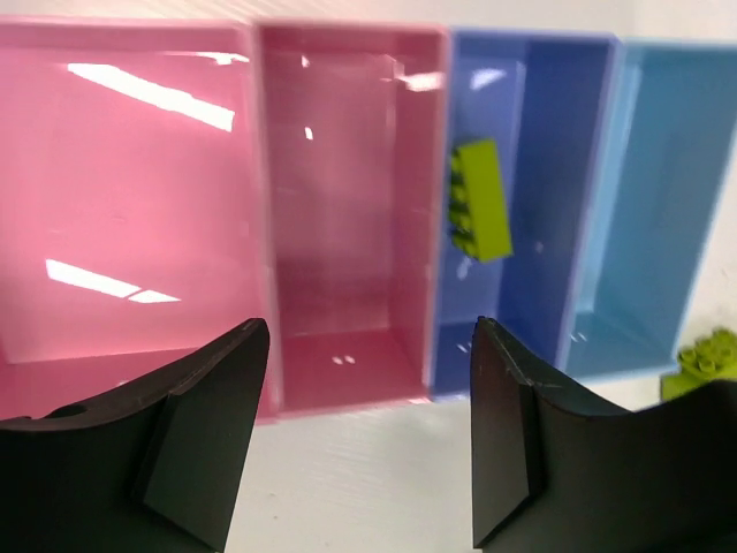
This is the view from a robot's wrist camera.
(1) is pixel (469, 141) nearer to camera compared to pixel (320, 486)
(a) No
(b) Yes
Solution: b
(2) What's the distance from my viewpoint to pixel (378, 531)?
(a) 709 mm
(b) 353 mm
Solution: b
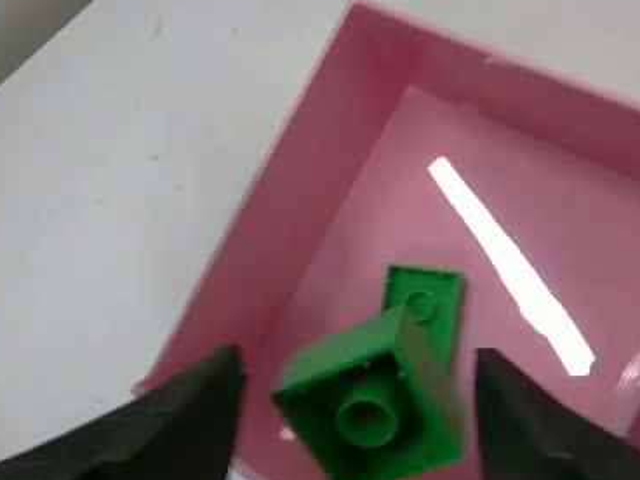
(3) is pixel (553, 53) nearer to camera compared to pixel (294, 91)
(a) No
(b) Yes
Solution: b
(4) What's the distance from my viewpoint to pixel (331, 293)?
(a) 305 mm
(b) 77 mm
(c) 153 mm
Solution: a
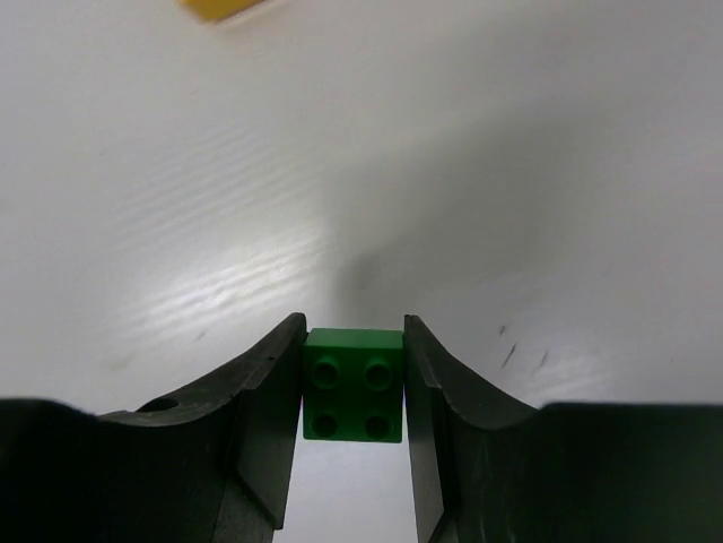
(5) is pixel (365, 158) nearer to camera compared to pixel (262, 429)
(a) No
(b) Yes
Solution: a
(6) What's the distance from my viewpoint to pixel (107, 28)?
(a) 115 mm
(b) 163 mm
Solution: b
